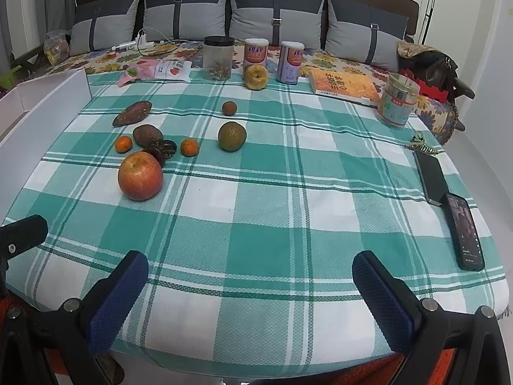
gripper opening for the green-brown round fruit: 4.7 cm
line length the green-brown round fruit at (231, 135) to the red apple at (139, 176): 16.4 cm
